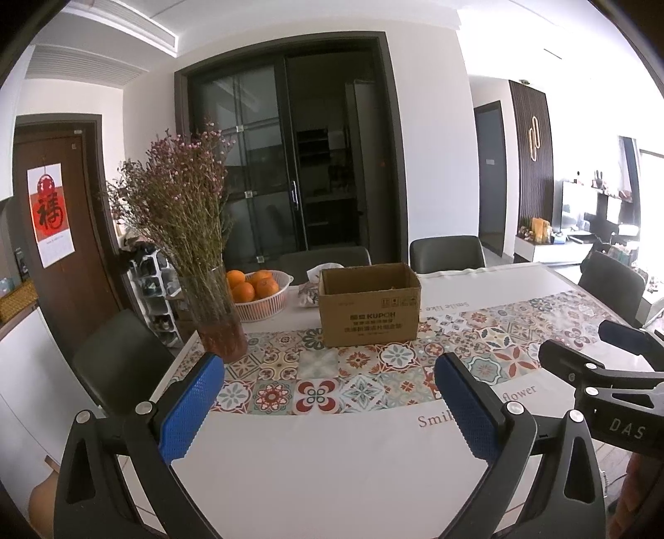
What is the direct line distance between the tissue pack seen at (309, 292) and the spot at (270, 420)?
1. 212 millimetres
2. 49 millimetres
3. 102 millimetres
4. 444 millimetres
4
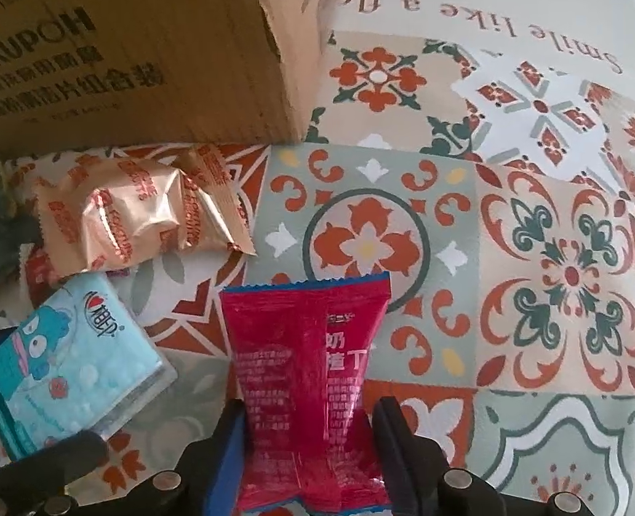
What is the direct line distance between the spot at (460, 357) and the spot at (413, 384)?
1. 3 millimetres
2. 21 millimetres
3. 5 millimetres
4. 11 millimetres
2
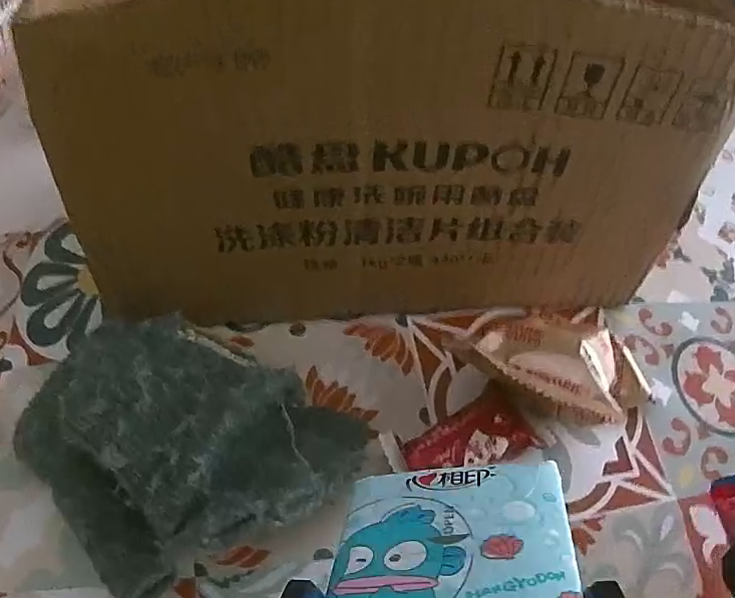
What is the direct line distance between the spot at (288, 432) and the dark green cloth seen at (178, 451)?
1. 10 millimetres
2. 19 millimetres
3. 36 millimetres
3
